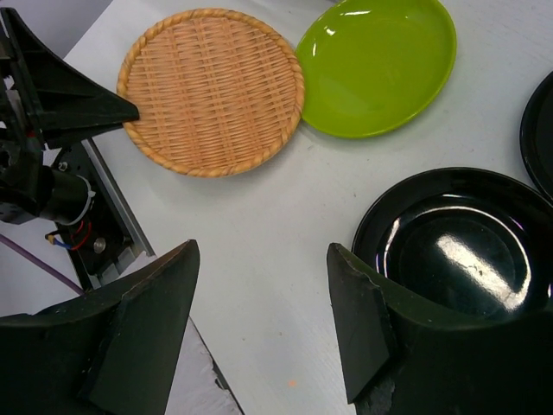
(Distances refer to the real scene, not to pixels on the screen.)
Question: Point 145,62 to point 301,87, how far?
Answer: 153 millimetres

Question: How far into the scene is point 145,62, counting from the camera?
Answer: 327 millimetres

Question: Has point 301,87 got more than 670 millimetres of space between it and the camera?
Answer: No

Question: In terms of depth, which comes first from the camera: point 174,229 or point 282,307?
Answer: Point 282,307

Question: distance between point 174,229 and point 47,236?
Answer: 187 millimetres

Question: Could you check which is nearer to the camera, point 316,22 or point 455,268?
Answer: Point 455,268

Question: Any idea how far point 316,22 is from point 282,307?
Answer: 283 millimetres

